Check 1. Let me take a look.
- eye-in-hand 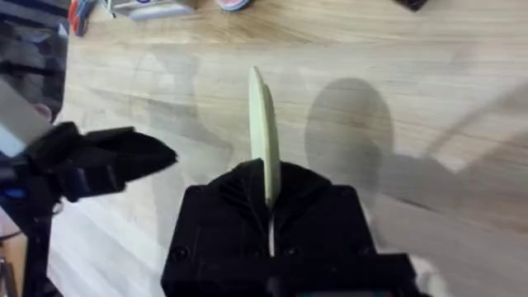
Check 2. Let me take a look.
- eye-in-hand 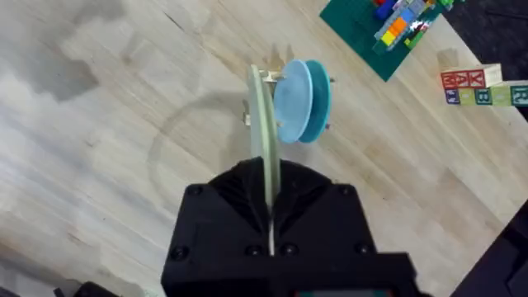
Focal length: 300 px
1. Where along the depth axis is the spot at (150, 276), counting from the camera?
Roughly 47.6 centimetres from the viewpoint.
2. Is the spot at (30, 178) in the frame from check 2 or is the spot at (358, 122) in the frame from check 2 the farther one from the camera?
The spot at (358, 122) in the frame from check 2, by depth.
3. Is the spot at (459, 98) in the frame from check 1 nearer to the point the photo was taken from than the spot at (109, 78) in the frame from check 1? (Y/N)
Y
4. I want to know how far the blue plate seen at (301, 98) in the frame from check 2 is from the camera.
It's 38.6 centimetres away.
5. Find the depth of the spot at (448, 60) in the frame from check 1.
Roughly 24.3 centimetres.
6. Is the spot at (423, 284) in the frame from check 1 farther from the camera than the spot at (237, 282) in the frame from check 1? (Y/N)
Y
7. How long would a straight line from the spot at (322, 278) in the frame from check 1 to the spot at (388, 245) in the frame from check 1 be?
My estimate is 20.3 centimetres.
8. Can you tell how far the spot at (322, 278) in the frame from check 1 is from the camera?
9.8 centimetres, roughly.
